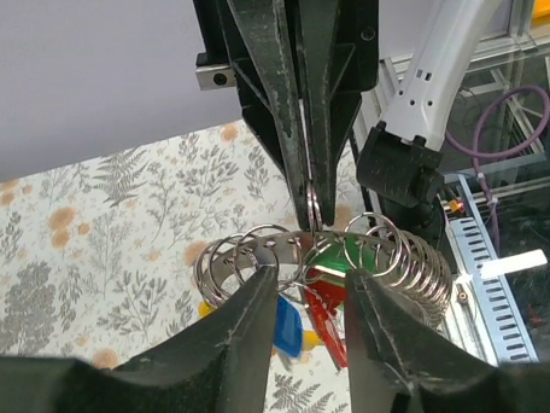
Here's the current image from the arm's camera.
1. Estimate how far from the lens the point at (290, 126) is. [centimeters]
About 14.7 cm.
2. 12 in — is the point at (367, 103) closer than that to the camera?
No
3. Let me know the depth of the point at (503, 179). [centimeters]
Close to 59.3 cm.
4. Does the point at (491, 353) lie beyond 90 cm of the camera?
No
